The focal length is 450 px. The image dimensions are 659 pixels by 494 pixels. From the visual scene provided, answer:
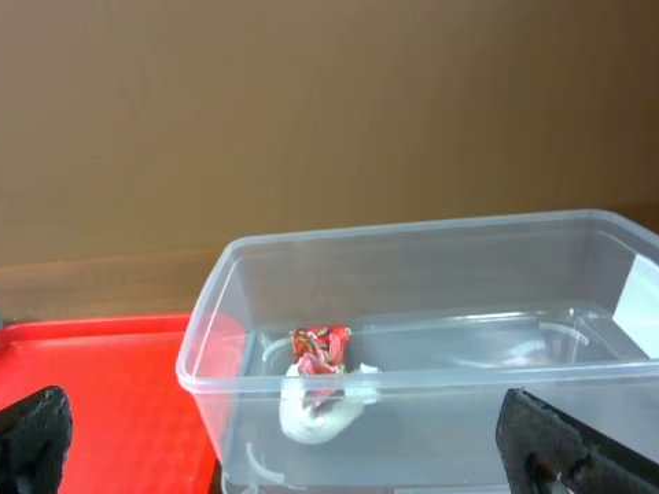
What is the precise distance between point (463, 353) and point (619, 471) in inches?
12.80

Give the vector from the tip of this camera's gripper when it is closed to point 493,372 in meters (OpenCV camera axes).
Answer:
(0.089, 0.027, 0.131)

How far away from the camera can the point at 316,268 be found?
1.277 feet

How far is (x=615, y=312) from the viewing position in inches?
14.40

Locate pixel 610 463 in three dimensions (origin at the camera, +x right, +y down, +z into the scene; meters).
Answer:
(0.040, 0.031, 0.068)

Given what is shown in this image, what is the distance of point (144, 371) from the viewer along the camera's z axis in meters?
0.385

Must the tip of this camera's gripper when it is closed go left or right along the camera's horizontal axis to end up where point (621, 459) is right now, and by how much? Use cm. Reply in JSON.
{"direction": "right", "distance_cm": 5.2}

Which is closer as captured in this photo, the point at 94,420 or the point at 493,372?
the point at 493,372

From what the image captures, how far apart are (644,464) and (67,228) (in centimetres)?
67.6

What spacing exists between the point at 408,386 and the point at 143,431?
21.7 cm

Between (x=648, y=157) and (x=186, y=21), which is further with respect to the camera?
(x=648, y=157)

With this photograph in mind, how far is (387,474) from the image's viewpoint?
0.863 ft

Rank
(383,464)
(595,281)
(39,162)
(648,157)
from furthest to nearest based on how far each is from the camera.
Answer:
1. (648,157)
2. (39,162)
3. (595,281)
4. (383,464)

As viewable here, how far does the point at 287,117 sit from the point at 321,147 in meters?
0.058

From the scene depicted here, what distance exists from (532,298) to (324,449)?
24.4 cm

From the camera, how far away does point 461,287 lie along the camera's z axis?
0.401 meters

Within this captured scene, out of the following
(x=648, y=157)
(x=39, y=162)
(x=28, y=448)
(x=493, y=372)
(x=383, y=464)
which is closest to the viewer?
(x=28, y=448)

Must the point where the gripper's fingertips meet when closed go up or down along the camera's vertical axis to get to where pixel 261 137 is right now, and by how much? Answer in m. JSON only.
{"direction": "up", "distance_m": 0.174}

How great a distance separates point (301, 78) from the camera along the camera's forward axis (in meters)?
0.538

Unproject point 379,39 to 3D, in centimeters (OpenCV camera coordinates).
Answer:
(5.7, -24.3, 52.6)

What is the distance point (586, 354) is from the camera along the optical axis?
0.370 metres

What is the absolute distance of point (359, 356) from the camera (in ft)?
1.264

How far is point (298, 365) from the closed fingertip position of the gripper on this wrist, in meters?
0.240

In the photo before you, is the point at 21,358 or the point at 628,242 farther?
the point at 21,358

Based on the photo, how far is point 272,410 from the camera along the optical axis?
235mm

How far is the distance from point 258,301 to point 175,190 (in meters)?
0.268

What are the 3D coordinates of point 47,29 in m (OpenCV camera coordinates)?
(-0.332, -0.257, 0.489)
